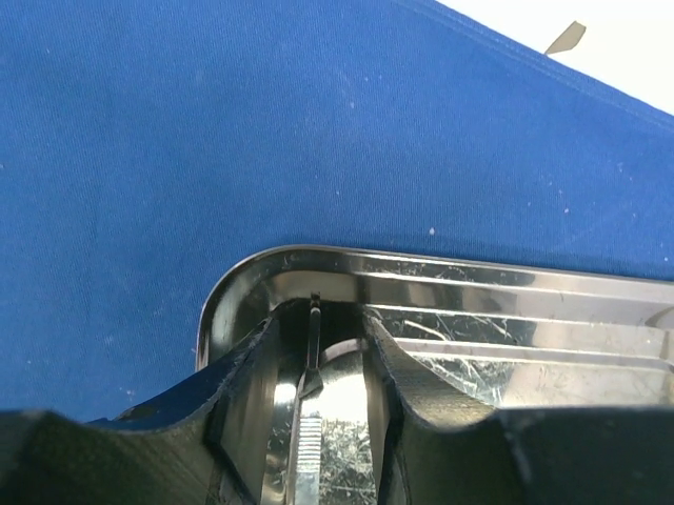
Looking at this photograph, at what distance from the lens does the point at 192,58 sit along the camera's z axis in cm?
13.1

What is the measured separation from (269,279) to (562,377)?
12.5 cm

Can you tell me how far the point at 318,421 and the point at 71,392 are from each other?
0.090 meters

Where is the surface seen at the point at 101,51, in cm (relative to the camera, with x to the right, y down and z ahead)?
(-7.6, -6.4, 12.7)

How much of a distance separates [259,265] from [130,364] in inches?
2.33

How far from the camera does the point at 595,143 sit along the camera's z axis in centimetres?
15.0

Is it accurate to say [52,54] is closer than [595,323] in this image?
Yes

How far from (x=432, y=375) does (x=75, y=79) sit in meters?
0.138

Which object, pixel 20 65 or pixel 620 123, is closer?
pixel 20 65

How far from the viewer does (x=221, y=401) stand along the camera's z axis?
0.078 meters

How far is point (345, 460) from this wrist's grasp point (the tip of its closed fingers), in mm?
59

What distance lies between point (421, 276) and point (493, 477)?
0.383ft

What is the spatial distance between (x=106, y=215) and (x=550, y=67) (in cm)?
16.2

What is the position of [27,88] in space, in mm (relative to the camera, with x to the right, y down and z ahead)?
(-99, -52, 127)

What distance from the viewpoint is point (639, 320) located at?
16.3 centimetres

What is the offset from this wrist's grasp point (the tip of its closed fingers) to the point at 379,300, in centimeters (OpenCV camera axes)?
(2.1, -0.8, 0.3)

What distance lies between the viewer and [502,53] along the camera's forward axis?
0.464 ft

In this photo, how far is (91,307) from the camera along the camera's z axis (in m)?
0.141

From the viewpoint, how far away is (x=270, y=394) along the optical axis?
118 mm

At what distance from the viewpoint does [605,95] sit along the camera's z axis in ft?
0.488

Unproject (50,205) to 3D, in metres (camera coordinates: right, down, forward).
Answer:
(-0.097, -0.017, 0.134)

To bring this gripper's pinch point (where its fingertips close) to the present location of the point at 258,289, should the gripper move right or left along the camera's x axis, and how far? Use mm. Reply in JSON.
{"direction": "left", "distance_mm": 22}

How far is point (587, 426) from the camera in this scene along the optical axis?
33 mm

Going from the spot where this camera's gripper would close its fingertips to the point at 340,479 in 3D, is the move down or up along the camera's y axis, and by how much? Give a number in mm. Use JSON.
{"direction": "down", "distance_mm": 65}

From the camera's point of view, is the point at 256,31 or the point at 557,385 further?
the point at 557,385
